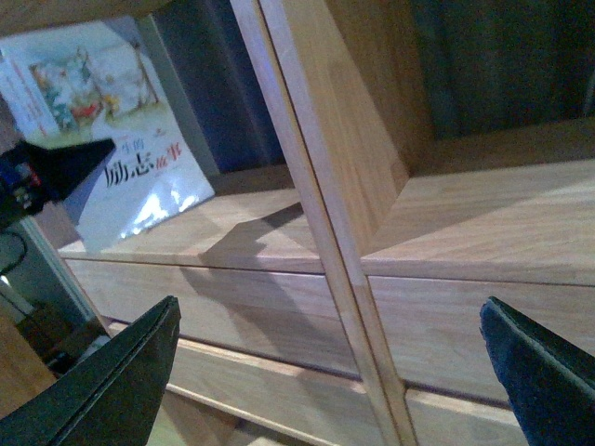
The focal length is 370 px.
Which is the far one, pixel (311, 141) or pixel (419, 238)? -> Looks like pixel (419, 238).
Estimate the camera's range to pixel (380, 142). No need to be exact. -> Pixel (380, 142) sits about 15 inches away.
If you measured straight from pixel (380, 142) to pixel (301, 232) with a ruler, what would you get? No need to be exact. -> I get 5 inches.
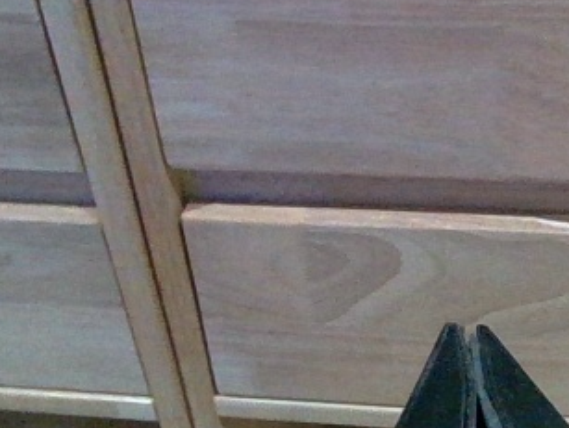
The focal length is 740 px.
Which is the far one, pixel (37, 378) or pixel (467, 214)? -> Looks like pixel (37, 378).
Estimate the camera's range to pixel (76, 75). No need to be exact. -> Pixel (76, 75) sits about 14 inches away.
If you measured straight from pixel (106, 297) to pixel (76, 75) with a ruler, what would you get? No need to be exact. -> I get 6 inches.
